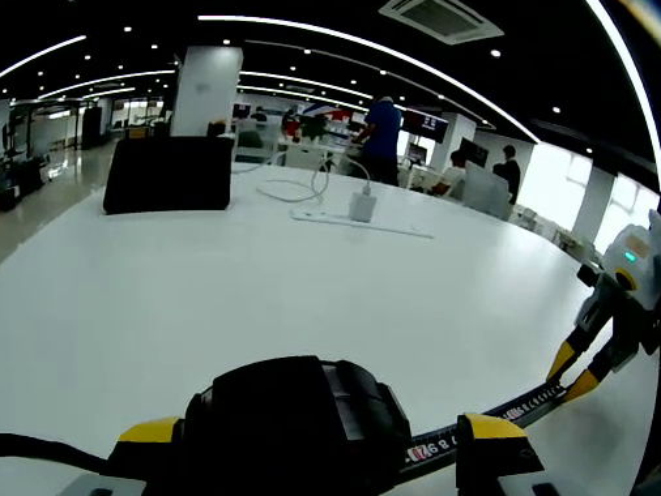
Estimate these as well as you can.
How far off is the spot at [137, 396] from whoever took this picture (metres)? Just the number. 0.121
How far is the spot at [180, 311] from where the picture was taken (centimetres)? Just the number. 20.3
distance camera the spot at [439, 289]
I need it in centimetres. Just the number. 34.2
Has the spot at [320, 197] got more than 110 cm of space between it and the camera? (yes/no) No.
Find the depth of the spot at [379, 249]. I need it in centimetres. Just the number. 41.9
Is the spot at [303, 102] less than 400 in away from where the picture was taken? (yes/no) Yes.
